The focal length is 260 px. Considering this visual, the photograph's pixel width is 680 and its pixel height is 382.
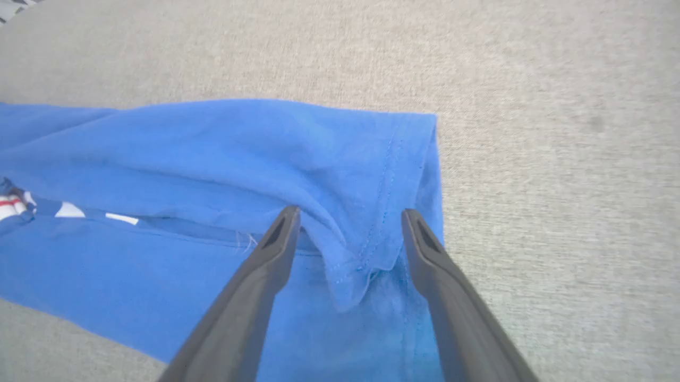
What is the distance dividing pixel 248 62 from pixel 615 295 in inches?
9.87

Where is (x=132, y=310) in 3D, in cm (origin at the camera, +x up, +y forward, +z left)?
(-6.2, 13.1, 10.5)

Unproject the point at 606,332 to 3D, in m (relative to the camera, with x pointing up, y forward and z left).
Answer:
(-0.065, 0.111, -0.123)

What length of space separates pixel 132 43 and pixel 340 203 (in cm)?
24.7

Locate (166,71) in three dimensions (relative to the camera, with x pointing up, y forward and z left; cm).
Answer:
(9.3, 19.8, 13.2)

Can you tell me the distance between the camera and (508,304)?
121 millimetres

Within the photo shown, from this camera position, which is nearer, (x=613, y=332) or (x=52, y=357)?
(x=613, y=332)

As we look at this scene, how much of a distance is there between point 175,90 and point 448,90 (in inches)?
7.46

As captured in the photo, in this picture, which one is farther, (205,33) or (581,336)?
(205,33)

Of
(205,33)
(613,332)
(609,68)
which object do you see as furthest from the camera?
(205,33)

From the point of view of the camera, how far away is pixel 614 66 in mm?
147

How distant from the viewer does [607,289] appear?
11.6 cm

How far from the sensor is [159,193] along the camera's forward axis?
0.14m

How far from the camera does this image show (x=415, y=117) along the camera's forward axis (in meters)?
0.13

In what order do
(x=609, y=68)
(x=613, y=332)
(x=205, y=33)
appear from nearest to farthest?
1. (x=613, y=332)
2. (x=609, y=68)
3. (x=205, y=33)

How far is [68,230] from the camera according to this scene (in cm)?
14.6

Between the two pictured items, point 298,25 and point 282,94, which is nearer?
point 282,94

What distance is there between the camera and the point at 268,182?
0.13 meters

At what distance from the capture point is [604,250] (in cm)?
12.0

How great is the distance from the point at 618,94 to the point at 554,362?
151mm

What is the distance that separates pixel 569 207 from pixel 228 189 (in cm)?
17.4

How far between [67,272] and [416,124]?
20.7 cm

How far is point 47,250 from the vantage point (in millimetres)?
147
